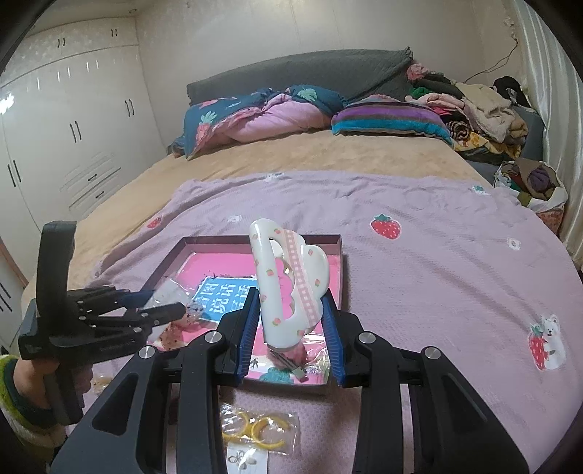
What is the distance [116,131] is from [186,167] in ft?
5.512

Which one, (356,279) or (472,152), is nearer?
(356,279)

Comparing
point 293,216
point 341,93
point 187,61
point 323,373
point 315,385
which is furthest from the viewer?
point 187,61

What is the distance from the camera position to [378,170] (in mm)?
610

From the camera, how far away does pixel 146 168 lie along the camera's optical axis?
7.284ft

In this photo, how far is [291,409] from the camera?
0.590 ft

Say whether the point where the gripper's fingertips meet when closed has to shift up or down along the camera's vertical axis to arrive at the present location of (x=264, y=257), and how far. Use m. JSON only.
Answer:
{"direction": "up", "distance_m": 0.027}

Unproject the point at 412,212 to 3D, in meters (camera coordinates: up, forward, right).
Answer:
(0.054, 0.401, 0.247)

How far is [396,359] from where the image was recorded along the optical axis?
0.061 metres

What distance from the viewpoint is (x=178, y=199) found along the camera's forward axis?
627mm

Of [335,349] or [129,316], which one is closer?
[335,349]

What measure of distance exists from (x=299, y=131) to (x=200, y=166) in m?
0.586

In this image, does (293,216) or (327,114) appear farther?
(327,114)

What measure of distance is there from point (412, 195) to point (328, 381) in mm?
442

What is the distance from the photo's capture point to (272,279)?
0.117m

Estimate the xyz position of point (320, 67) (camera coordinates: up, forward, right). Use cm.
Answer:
(146.3, 147.7, 26.0)

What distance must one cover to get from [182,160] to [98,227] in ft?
2.466

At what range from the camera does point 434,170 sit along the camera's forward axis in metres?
0.565

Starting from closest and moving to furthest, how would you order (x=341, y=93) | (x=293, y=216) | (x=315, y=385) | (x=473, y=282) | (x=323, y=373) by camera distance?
1. (x=315, y=385)
2. (x=323, y=373)
3. (x=473, y=282)
4. (x=293, y=216)
5. (x=341, y=93)

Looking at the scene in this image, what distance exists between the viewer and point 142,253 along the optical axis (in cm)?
42.4

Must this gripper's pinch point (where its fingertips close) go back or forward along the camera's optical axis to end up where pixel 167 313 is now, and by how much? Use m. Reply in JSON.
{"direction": "forward", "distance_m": 0.054}

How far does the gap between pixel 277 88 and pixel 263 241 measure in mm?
2012

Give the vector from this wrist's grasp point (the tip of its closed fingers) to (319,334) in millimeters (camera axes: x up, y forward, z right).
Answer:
(-76, 119, 34)

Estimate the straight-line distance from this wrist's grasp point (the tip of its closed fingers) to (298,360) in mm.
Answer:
120

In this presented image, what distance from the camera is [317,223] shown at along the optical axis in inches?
16.68

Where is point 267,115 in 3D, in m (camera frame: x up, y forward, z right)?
(0.704, 1.133, -0.127)

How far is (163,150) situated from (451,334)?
319.0 centimetres
